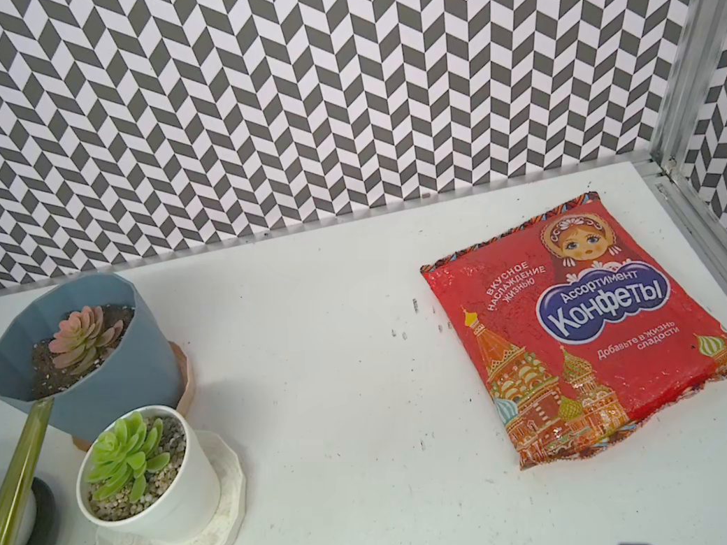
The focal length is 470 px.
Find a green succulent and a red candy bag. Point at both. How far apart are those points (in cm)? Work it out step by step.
Green succulent: at (120, 453), depth ≈ 36.3 cm
Red candy bag: at (586, 337), depth ≈ 42.0 cm
Difference across the image ≈ 39.6 cm
Depth difference = 42.0 - 36.3 = 5.7 cm
Distance = √(difference across the image² + depth difference²) = √(39.6² + 5.7²) = 40.0 cm
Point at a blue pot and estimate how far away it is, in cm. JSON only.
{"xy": [138, 377], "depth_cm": 43.9}
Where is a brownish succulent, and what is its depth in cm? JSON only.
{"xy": [82, 342], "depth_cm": 43.6}
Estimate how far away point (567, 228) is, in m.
0.492
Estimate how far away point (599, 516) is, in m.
0.374
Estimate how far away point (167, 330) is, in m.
0.582
